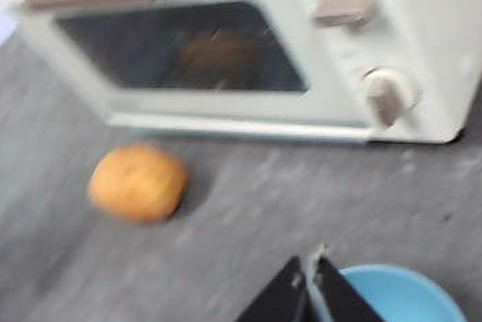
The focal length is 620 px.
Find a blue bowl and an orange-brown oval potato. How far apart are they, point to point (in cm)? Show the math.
Blue bowl: at (408, 299), depth ≈ 34.4 cm
Orange-brown oval potato: at (137, 182), depth ≈ 48.8 cm
Gap in the image plane ≈ 19.9 cm
Depth gap = 48.8 - 34.4 = 14.4 cm
Distance = √(gap in the image plane² + depth gap²) = √(19.9² + 14.4²) = 24.6 cm
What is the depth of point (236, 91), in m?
0.481
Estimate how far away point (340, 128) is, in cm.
46.1
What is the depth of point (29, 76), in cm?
81.3
